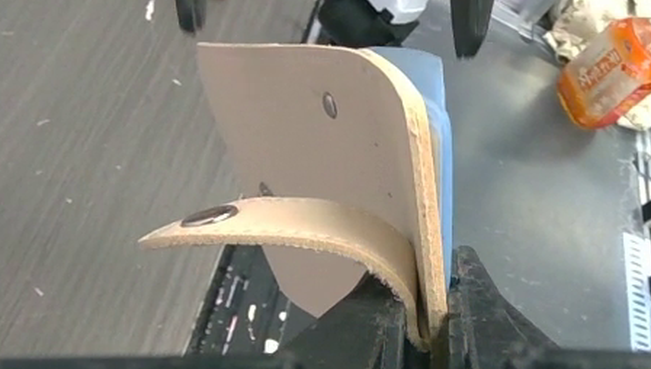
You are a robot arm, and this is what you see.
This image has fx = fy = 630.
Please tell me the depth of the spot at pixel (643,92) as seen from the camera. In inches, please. roughly 30.3 inches
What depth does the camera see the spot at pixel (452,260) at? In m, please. roughly 0.126 metres
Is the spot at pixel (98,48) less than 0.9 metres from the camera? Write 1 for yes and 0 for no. 1
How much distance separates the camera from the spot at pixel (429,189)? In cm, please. roughly 11.3 centimetres
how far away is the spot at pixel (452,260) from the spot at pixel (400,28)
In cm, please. roughly 49.1 centimetres
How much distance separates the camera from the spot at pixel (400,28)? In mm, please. roughly 586 millimetres
